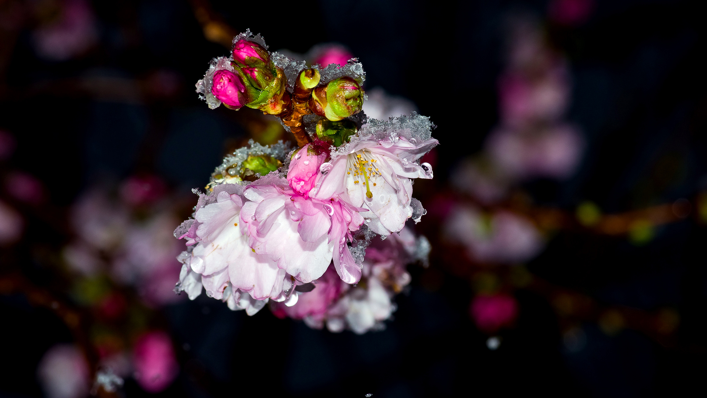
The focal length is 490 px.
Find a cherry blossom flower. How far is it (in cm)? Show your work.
Position in the image: (363, 294)
Endpoints: (305, 323), (427, 245)
Apparent span = √((427 − 305)² + (323 − 245)²) = 145 px
Physical span ≈ 3.5 cm
Depth = focal length × physical span / apparent span = 490 × 3.5 / 145 = 11.8 cm
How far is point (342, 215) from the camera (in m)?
0.09
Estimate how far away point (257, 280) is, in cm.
9.7
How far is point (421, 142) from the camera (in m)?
0.09
